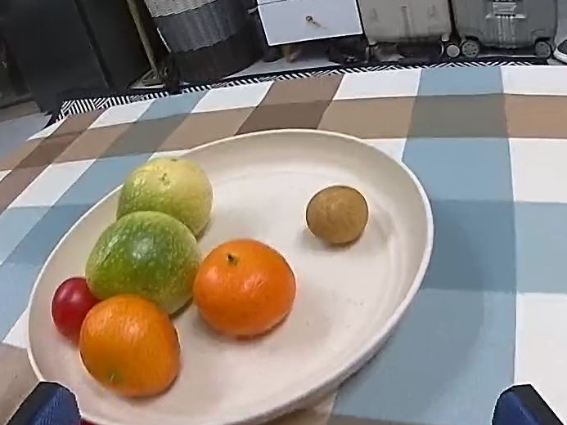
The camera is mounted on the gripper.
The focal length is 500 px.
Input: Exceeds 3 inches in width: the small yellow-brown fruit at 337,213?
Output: No
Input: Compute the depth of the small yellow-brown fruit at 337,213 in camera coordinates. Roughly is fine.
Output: Its depth is about 10 inches.
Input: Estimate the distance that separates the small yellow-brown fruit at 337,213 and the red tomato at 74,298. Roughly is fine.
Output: It's about 6 inches.
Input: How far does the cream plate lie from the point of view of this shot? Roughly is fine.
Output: It's roughly 10 inches from the lens.
